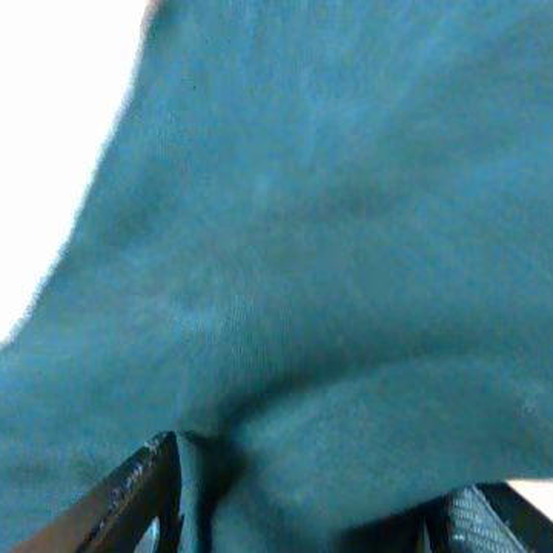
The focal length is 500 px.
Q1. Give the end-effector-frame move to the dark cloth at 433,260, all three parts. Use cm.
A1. 2.9 centimeters to the right, 2.5 centimeters up and 3.7 centimeters forward

